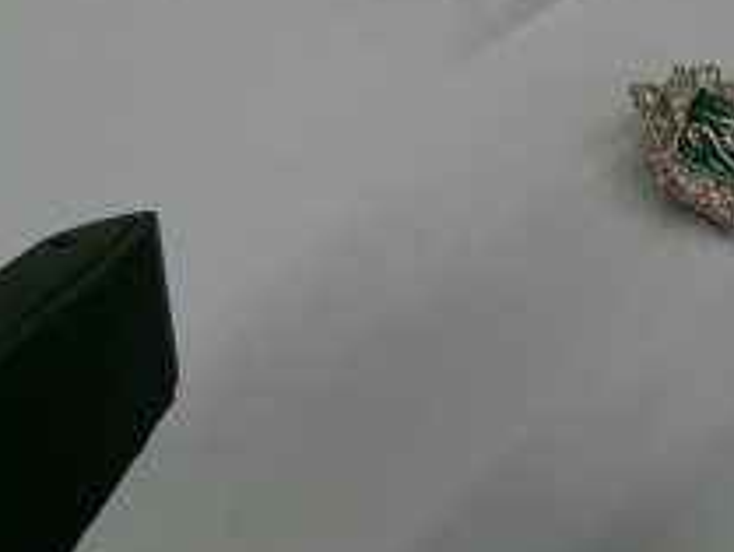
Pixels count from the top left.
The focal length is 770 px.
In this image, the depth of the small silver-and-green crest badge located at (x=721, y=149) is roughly 15.3 centimetres.
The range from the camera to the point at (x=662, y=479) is 13.7 centimetres.
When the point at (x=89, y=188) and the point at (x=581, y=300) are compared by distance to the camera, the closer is the point at (x=581, y=300).
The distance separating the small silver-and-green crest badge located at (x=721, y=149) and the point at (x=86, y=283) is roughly 12.9 centimetres.
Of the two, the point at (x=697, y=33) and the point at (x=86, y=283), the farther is the point at (x=697, y=33).
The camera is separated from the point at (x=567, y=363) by 15.0 centimetres.
